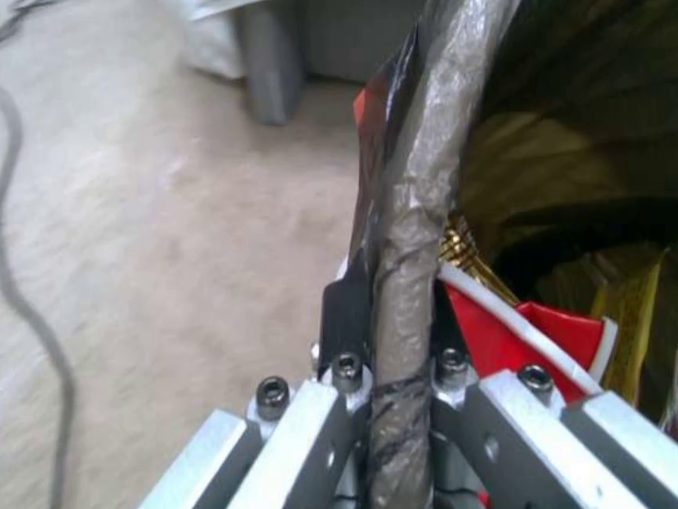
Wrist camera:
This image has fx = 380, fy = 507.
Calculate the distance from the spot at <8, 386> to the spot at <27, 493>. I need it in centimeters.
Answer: About 9.7 cm apart.
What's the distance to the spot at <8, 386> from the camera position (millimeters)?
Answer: It's about 372 mm away.
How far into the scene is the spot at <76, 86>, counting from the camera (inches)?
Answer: 27.0 in, roughly.
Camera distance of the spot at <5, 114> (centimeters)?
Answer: 64.1 cm.
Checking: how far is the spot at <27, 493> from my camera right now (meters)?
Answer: Close to 0.319 m.
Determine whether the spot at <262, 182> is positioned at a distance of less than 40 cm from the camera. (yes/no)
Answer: No.
